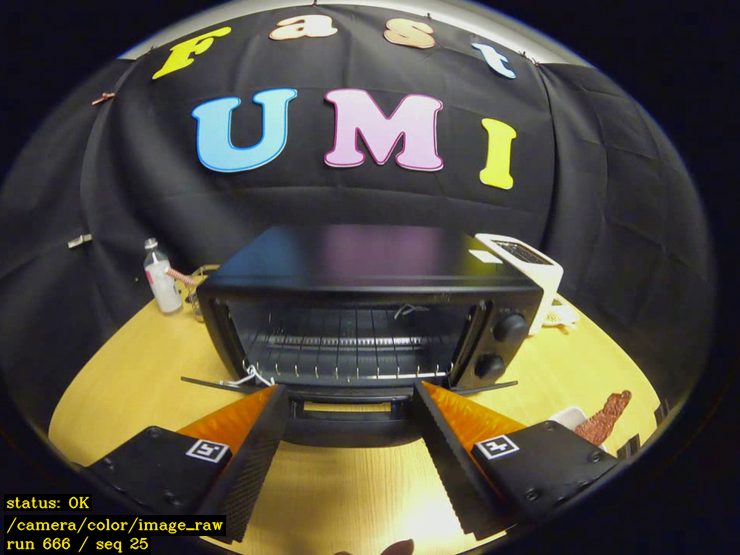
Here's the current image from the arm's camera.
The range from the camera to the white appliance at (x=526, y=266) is 0.369m.
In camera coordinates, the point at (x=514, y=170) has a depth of 0.741m.
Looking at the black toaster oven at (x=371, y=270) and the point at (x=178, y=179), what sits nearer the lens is the black toaster oven at (x=371, y=270).
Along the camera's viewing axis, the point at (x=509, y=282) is 0.228m out.
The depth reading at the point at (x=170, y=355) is 0.327m.
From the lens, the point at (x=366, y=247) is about 0.296m away.
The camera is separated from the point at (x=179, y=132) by 0.498m.
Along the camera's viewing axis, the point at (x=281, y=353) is 0.313m out.
